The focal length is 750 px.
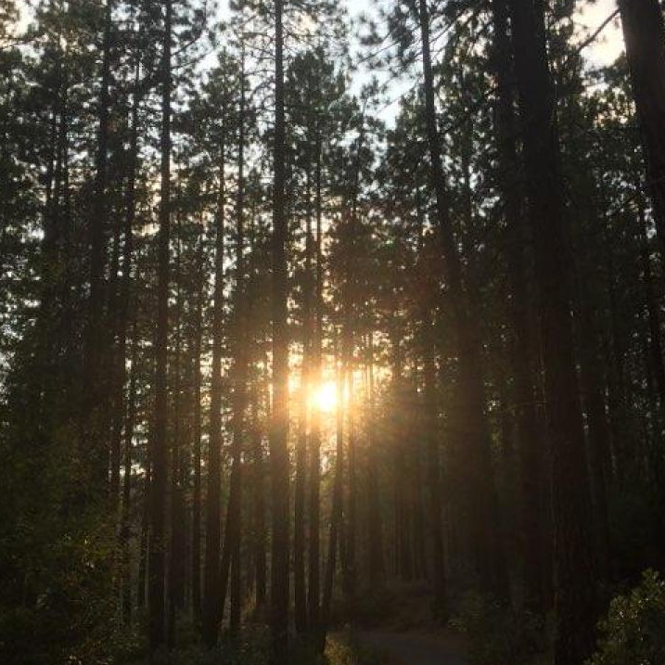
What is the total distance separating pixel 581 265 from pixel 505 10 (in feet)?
27.5

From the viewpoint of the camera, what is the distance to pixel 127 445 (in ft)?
78.0

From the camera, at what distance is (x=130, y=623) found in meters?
11.0

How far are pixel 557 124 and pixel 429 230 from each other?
8963mm

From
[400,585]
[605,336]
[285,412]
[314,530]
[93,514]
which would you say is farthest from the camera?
[400,585]

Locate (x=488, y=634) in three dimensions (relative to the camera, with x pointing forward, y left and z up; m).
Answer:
(11.75, -2.44, -4.74)

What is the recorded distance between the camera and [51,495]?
8.12 metres

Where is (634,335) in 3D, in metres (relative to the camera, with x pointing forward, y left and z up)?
(30.03, -12.19, -0.11)

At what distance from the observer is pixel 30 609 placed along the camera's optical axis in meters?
7.40

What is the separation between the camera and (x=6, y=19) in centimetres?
1705

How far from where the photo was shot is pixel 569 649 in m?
8.85

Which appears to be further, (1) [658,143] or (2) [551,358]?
(2) [551,358]

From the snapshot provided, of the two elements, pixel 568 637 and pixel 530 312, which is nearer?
pixel 568 637

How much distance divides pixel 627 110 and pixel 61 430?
17151 mm

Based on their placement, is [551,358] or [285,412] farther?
[285,412]

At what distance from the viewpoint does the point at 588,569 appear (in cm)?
914

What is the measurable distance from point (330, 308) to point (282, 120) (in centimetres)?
942

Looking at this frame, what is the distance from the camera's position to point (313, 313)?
25120 millimetres

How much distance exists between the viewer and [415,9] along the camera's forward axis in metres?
9.67

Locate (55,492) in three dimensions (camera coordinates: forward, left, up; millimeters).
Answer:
(8130, 2958, -1713)

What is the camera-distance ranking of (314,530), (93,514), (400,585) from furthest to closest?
(400,585)
(314,530)
(93,514)

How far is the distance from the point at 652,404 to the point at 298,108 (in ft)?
40.7

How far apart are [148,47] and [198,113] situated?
199 cm
